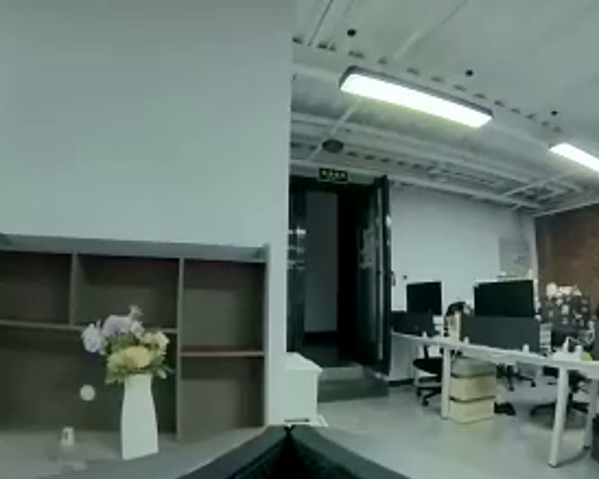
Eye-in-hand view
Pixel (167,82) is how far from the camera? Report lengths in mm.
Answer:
1093 mm.
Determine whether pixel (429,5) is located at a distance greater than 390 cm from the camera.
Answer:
No.
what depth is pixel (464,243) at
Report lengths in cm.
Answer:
440.8 cm.
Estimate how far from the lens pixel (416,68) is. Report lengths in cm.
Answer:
236.5 cm.
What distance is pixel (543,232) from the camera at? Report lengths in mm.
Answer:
4540 mm.
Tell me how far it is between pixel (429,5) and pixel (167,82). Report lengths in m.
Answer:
1.658 m.
